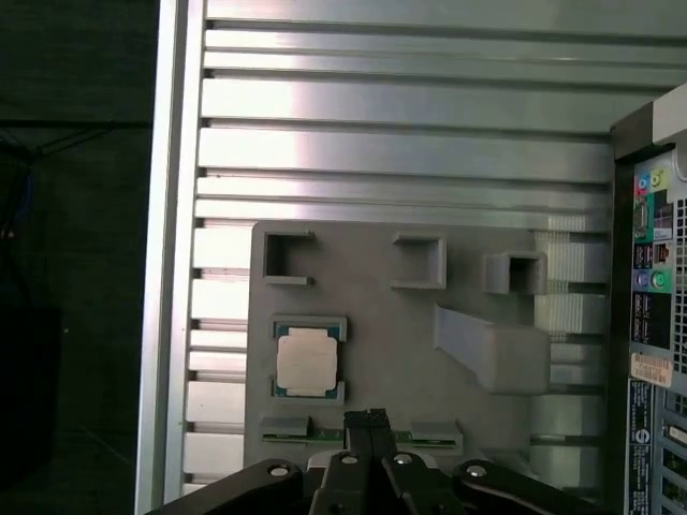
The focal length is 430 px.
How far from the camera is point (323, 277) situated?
32.6 centimetres

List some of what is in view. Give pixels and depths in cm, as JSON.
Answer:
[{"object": "green memory strip", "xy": [281, 435], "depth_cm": 30.2}, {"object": "cpu", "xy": [309, 359], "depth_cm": 30.8}, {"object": "slatted table", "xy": [429, 129], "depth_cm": 33.6}, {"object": "grey fixture", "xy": [376, 323], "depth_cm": 32.4}]

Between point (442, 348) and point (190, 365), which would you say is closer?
point (442, 348)

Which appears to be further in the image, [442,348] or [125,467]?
[125,467]

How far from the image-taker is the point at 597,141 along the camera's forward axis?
335mm

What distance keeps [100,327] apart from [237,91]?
1069 mm

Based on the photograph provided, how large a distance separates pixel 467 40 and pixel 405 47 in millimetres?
50

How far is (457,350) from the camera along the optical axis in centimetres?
26.4

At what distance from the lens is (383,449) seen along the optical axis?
126 mm

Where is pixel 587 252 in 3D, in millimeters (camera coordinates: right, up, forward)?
(193, 7, 331)

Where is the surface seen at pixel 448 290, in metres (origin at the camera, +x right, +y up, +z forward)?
(0.081, -0.022, 0.325)

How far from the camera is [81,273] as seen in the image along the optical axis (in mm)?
1182

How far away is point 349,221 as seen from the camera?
1.092ft

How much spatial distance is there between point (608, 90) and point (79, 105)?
133.0 centimetres

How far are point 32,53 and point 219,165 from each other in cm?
129.1

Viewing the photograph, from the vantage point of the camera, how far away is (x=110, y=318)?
1174mm

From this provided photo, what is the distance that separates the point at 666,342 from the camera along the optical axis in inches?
10.94

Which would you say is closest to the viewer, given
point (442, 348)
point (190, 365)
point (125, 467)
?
point (442, 348)
